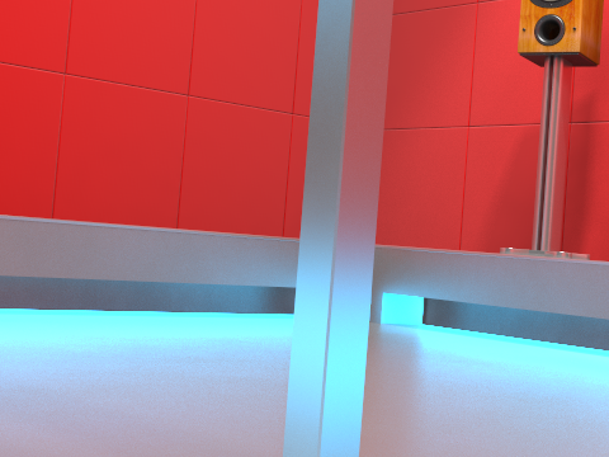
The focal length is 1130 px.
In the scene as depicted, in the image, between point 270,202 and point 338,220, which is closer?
point 338,220

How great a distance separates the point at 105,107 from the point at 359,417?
3.58 m

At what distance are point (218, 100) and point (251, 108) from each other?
15cm

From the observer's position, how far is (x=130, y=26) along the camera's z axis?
13.2 feet

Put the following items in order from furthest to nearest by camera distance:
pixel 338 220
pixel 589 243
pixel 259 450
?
pixel 589 243 → pixel 259 450 → pixel 338 220

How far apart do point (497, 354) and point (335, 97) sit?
237 centimetres

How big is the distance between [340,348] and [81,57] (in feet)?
11.7

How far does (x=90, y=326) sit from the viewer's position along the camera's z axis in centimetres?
276

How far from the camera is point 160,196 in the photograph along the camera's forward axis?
13.5 ft

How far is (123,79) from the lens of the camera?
4.01m

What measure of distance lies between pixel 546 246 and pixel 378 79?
10.1 ft

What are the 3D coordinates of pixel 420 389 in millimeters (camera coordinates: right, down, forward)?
(206, 283, 1989)

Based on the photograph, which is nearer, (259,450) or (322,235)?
(322,235)

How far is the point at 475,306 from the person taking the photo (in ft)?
11.7

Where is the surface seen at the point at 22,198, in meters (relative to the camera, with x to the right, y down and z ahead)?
(-0.93, -0.10, 3.79)

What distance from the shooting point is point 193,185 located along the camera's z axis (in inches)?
166

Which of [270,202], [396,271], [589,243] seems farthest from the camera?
[270,202]

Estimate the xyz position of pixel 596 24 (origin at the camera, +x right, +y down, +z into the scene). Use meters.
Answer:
(0.94, -0.66, 3.57)

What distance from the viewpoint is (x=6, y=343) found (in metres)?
2.26

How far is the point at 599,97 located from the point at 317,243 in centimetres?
366

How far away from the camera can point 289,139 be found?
451cm

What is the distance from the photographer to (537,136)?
417cm

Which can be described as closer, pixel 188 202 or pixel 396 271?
pixel 396 271
